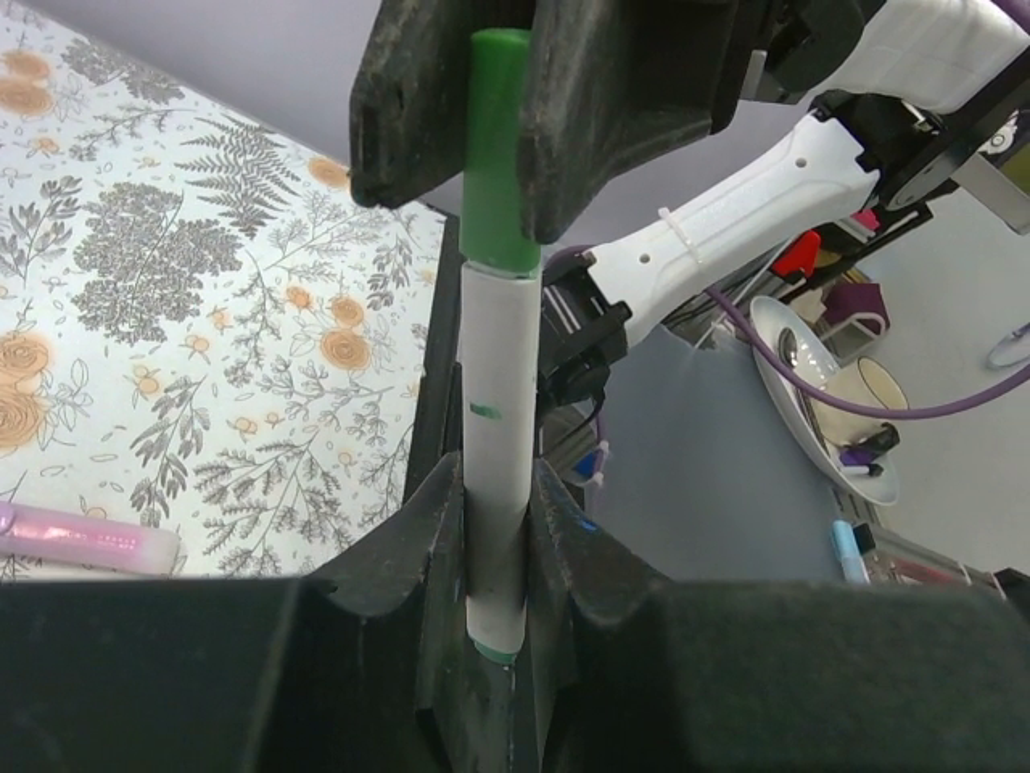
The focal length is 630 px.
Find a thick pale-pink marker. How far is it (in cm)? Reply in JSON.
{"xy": [37, 532], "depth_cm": 30.1}
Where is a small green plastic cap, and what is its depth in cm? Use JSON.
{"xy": [494, 242], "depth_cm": 9.0}
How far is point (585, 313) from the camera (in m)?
0.425
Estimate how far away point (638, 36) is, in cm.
8.5
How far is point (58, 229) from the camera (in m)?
0.416
